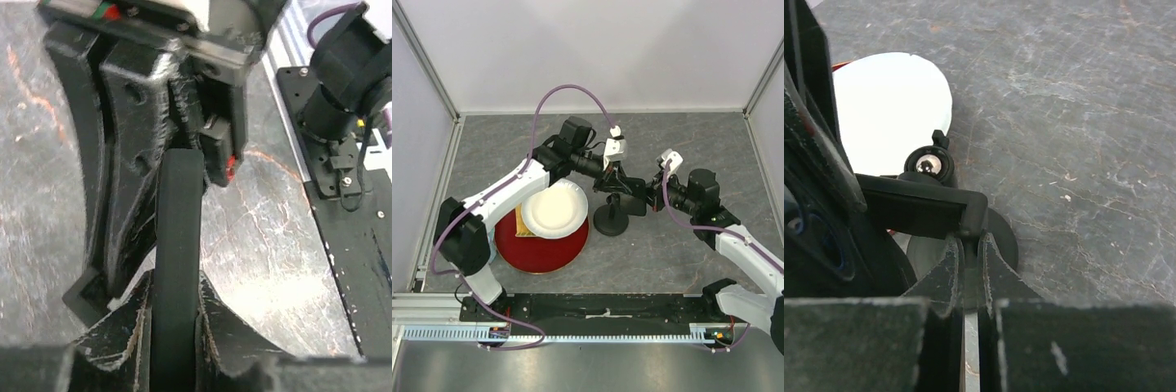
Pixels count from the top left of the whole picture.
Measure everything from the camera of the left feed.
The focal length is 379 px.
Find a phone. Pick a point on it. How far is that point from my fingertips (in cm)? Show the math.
Where the fingertips would meet: at (174, 279), depth ≈ 14.9 cm
Phone: at (179, 230), depth ≈ 10.6 cm
Ahead = object depth - fingertip depth = 10.6 - 14.9 = -4.3 cm
Right of the fingertips ≈ 0.2 cm
Down from the fingertips ≈ -1.9 cm
Straight-line distance = √(ahead² + right² + down²) = √((-4.3)² + 0.2² + (-1.9)²) = 4.7 cm
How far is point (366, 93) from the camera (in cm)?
36.6
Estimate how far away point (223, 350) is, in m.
0.075
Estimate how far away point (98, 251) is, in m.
0.183
